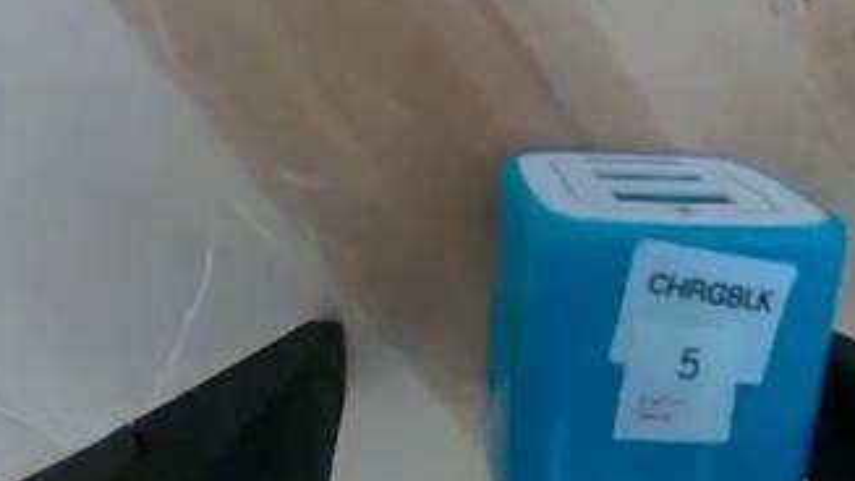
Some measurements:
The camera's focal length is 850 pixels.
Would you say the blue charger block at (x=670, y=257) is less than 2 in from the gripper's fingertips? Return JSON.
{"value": true}

